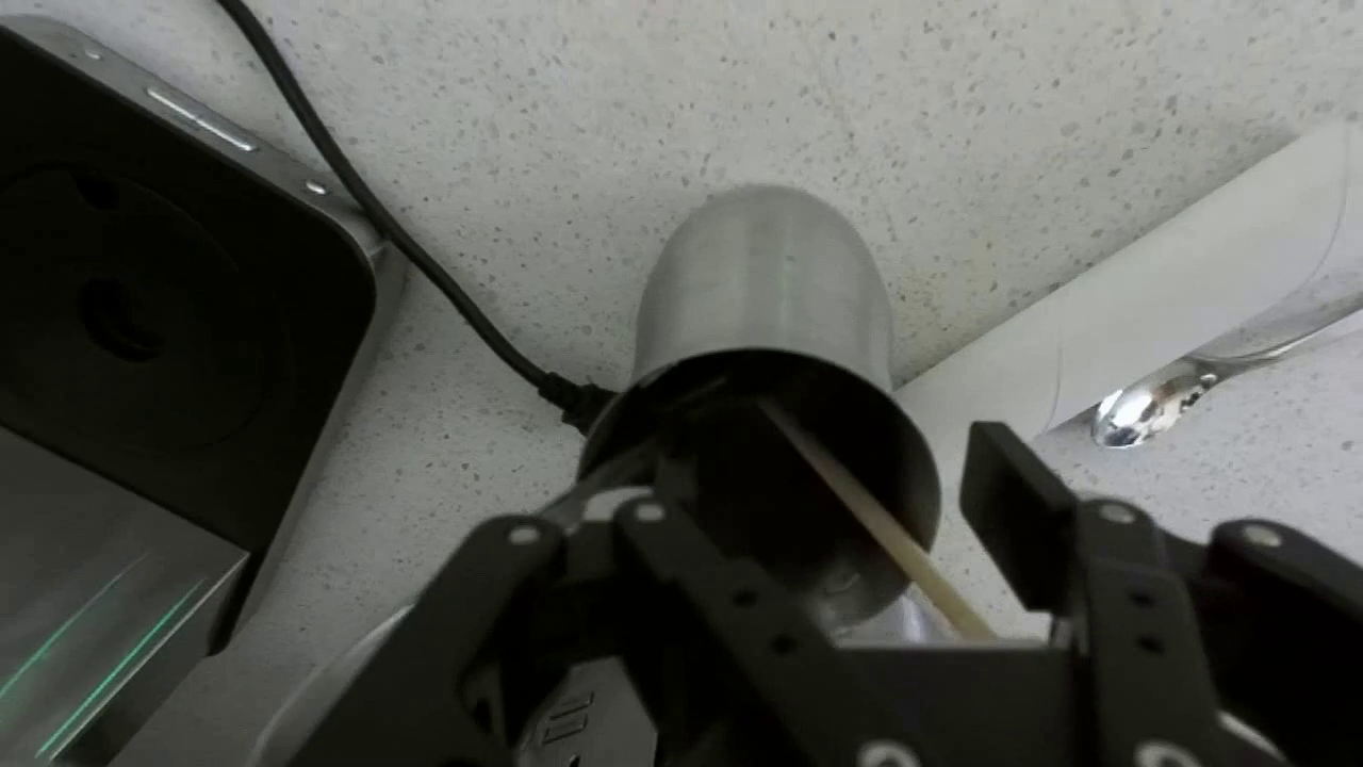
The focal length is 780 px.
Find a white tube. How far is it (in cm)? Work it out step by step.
Position in the image: (1183, 276)
Endpoints: (1114, 255), (1178, 358)
Apparent size = sqrt((1178 - 1114)**2 + (358 - 255)**2) = 121 px
Real size ~ 4.2 cm
Depth = focal length * real size / apparent size = 780 * 4.2 / 121 = 27.1 cm
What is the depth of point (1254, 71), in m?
0.265
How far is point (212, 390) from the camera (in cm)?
32.1
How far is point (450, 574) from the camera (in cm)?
10.7
